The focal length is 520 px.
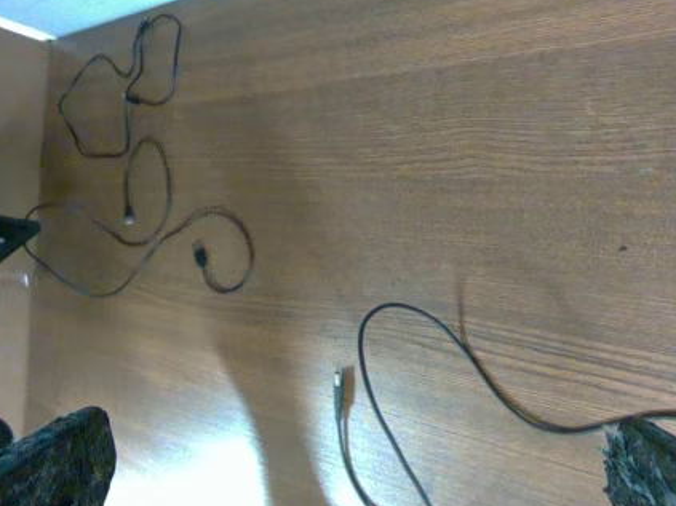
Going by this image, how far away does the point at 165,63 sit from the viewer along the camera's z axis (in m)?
0.732

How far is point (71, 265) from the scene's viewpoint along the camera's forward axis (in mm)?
861

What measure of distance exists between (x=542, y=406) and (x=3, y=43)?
3.157 ft

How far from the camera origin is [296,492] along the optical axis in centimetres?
57.0

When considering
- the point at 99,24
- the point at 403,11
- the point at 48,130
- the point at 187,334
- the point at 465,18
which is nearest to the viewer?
the point at 465,18

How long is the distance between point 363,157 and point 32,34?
2.300ft

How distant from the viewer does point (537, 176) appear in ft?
1.405

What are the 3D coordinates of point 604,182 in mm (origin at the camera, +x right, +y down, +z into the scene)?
(211, -56, 397)

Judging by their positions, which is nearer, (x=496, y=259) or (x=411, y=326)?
(x=496, y=259)

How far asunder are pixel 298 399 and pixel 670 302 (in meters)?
0.375

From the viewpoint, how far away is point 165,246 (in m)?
0.718

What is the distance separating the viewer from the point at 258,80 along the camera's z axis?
2.052 ft

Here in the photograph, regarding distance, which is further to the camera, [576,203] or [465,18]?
[465,18]

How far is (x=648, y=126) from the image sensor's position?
0.380 meters

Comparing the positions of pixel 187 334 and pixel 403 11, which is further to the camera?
pixel 187 334

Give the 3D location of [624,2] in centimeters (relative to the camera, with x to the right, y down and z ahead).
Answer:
(22.6, -19.8, 39.3)

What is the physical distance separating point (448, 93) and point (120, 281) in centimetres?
54.9

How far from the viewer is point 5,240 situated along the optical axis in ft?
2.232

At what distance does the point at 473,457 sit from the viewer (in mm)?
453

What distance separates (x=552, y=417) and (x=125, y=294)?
23.75 inches

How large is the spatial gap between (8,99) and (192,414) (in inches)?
24.33

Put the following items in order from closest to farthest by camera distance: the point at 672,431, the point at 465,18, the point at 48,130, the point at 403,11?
the point at 672,431 → the point at 465,18 → the point at 403,11 → the point at 48,130

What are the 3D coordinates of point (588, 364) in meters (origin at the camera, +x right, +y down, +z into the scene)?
(0.199, 0.089, 0.400)
